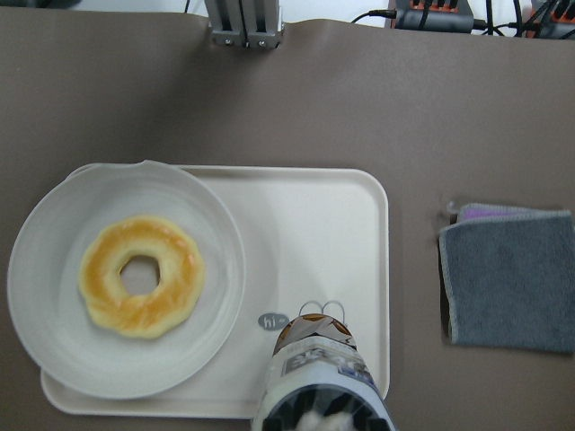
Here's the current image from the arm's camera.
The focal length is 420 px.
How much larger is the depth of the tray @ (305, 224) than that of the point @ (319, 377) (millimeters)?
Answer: 204 millimeters.
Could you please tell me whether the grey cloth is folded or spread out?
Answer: The grey cloth appears to be folded.
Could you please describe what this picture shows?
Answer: A brown table holds a white tray with a white dish containing a golden ring-shaped bread or donut, with a grey cloth to the right and a cylindrical object with a printed label in the foreground.
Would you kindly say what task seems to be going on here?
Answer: Possibly arranging or serving food.
